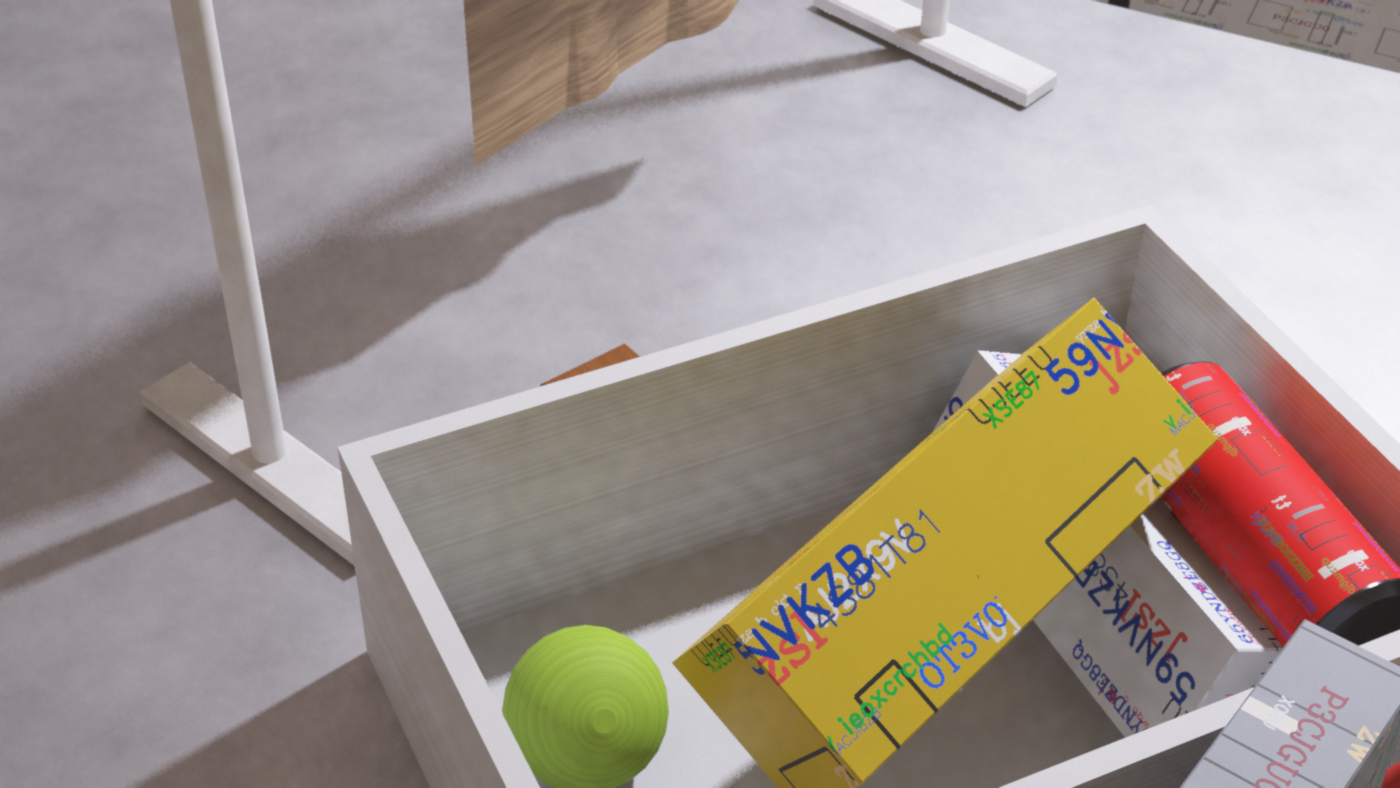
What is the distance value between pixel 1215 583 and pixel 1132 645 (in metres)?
0.040

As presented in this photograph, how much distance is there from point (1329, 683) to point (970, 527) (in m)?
0.142

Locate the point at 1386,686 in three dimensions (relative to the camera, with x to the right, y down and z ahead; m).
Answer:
(0.218, 0.093, 0.667)

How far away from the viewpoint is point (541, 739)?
803mm

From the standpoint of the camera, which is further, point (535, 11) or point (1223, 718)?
point (535, 11)

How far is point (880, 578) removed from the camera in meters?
0.740

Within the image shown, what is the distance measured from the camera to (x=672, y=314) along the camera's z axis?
106.9cm

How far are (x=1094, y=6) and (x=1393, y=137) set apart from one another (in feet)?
0.670

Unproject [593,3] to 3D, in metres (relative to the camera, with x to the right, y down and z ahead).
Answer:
(-0.051, -0.189, 1.014)

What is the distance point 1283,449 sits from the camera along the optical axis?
826mm

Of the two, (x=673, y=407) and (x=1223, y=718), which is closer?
(x=1223, y=718)

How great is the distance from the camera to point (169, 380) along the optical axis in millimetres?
1010

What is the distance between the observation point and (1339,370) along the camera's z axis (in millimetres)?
1042

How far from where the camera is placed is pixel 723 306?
107.4 centimetres

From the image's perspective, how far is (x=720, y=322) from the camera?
1065mm

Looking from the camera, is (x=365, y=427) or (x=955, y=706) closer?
(x=955, y=706)

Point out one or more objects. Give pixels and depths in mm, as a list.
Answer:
- box (946, 557): 750 mm

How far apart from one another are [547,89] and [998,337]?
256 millimetres
